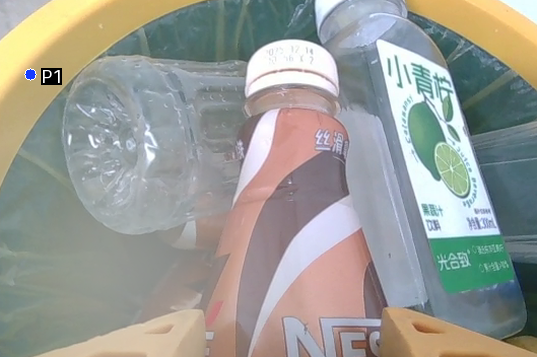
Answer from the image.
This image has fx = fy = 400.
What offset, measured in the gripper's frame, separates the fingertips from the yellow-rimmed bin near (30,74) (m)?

0.083 m to the left, 0.047 m up, 0.056 m forward

